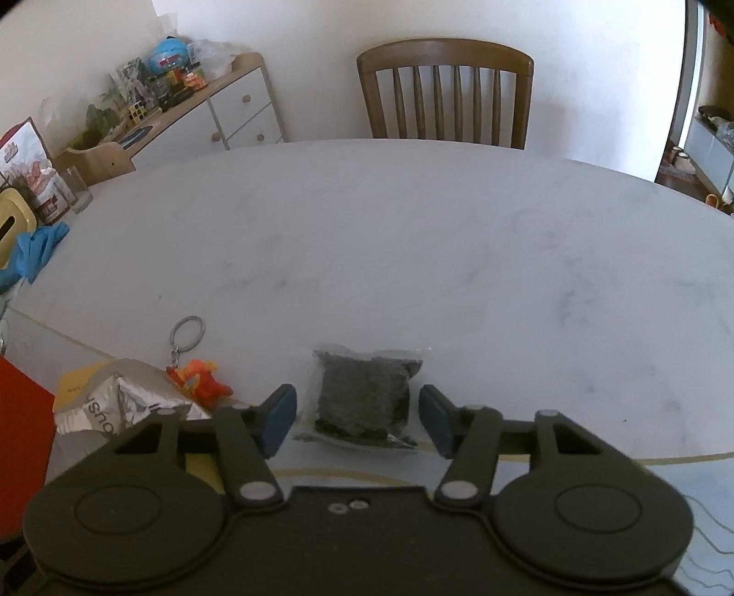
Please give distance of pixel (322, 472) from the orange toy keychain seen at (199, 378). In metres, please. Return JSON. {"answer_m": 0.085}
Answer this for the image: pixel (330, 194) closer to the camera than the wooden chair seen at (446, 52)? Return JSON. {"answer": true}
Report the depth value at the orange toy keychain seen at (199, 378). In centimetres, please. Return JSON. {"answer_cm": 17.3}
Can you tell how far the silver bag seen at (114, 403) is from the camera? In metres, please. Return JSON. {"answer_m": 0.115}
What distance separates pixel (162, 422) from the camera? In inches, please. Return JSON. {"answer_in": 3.1}
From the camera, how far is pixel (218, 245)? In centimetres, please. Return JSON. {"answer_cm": 27.2}
